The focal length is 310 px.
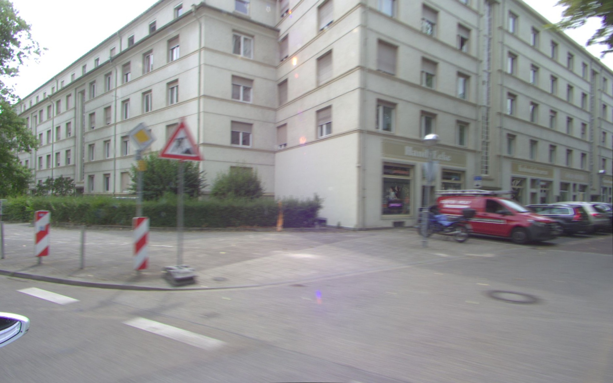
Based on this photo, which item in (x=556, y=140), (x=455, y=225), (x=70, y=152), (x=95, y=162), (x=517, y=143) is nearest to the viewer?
(x=455, y=225)

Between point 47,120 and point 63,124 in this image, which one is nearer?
point 63,124

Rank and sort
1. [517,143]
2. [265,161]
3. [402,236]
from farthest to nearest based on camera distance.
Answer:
[517,143] > [265,161] > [402,236]

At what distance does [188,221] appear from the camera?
13.9 m

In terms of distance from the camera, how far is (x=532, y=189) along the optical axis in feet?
84.3

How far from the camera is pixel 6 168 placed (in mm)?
24451

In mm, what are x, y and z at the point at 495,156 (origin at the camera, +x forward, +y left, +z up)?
(22774, -13747, 2862)

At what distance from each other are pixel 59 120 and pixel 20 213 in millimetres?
24522

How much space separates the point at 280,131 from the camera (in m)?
23.0

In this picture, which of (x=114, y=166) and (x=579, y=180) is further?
(x=579, y=180)

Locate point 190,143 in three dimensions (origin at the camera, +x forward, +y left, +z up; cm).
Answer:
(594, 221, 99)

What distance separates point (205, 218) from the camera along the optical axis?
13.9 meters

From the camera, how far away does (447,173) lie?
2324cm

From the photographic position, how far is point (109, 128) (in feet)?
95.7

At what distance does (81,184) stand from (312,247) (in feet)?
112

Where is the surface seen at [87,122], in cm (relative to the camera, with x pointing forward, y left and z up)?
(3253, 2281, 750)

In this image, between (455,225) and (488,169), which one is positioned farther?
(488,169)

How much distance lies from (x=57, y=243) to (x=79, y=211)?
629cm

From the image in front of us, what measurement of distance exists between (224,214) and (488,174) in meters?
19.4

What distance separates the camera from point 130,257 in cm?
793

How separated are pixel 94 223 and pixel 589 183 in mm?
43665

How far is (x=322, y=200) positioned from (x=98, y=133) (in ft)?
89.6

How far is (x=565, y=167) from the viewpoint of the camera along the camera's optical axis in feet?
96.2
